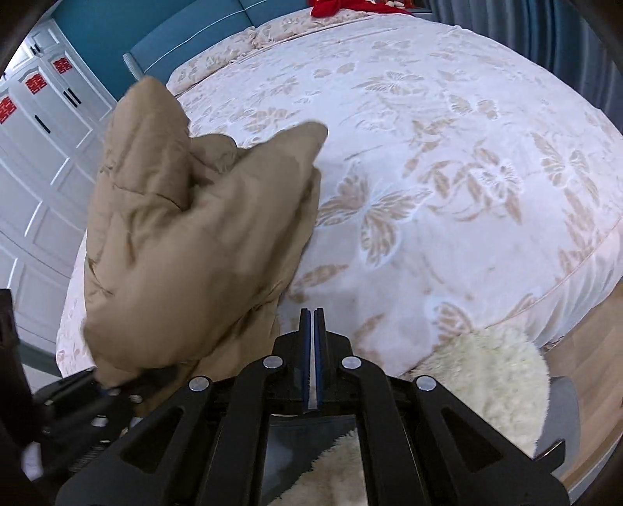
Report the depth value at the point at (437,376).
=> ~140 mm.
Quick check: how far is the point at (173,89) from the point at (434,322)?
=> ~1676 mm.
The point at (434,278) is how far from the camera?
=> ~182 mm.
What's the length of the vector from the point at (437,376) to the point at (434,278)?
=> ~81 mm.
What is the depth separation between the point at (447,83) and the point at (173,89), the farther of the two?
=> ~726 mm.
